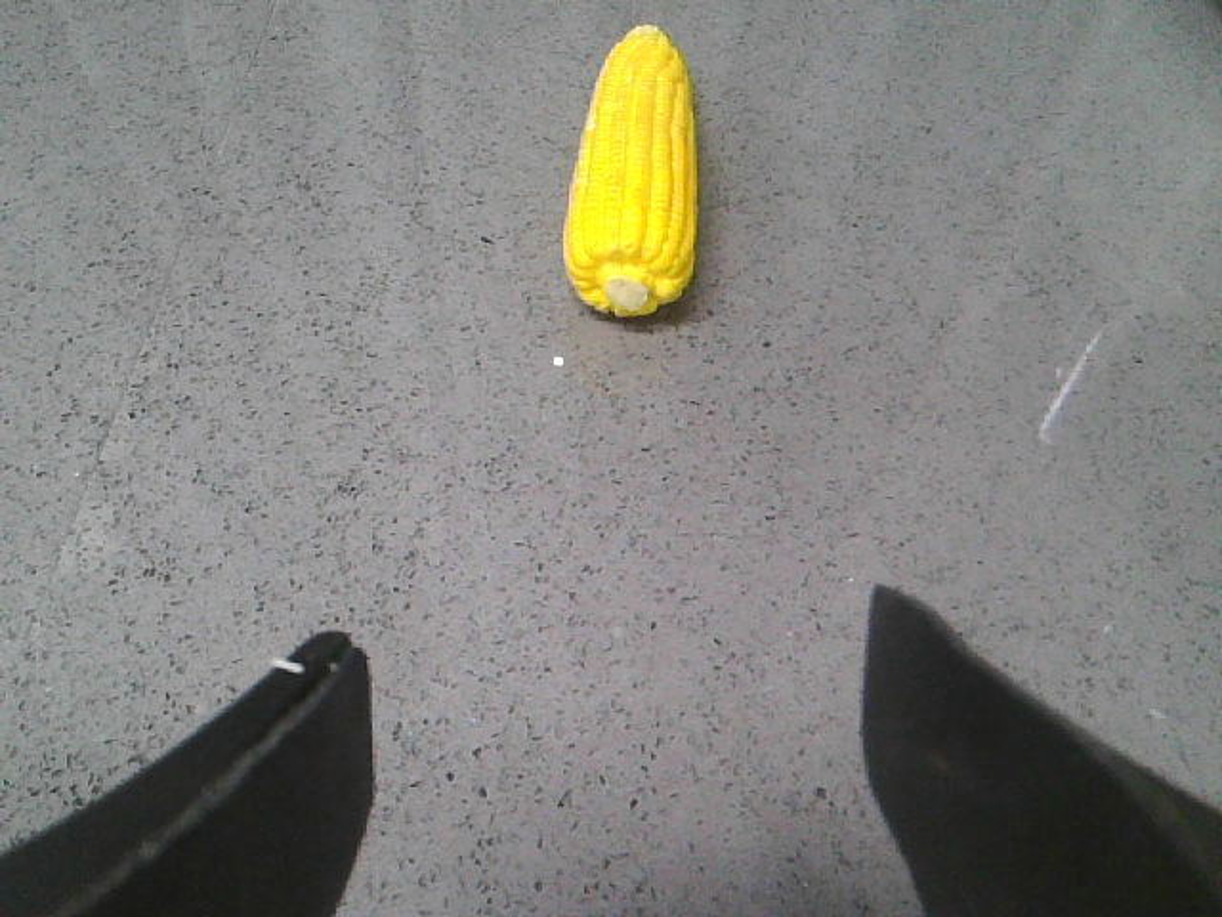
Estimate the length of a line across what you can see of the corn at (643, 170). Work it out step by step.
Actual span ≈ 4.9 cm
Edges: (575, 170), (695, 170)
Span in pixels = 695 - 575 = 120 px
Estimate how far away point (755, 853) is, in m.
0.257
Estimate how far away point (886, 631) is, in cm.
11.0
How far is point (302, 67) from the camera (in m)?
0.470
